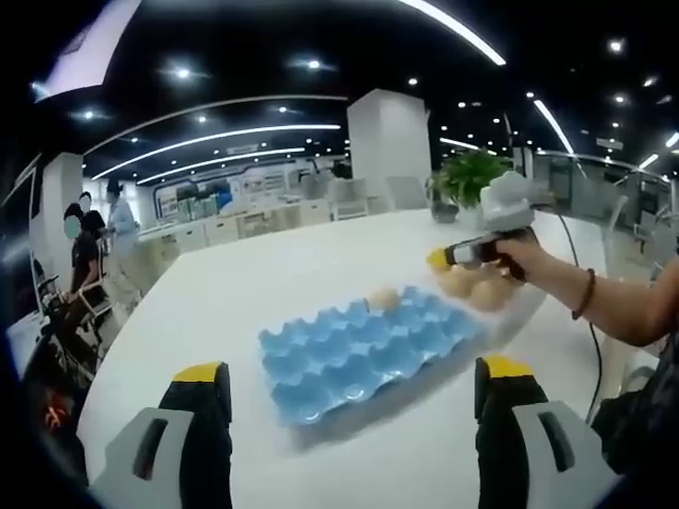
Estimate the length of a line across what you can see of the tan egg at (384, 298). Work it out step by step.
Real size ≈ 4.2 cm
Edges: (367, 298), (399, 298)
Size in the image = 399 − 367 = 32 px
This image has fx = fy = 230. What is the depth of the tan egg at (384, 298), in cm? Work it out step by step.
Depth = focal length × real size / size in the image = 230 × 4.2 / 32 = 30.2 cm
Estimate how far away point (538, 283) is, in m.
0.21
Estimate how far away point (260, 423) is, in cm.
16.1
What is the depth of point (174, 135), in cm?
307.0
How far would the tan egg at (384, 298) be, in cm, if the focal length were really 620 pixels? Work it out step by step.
Depth = focal length × real size / size in the image = 620 × 4.2 / 32 = 81.4 cm
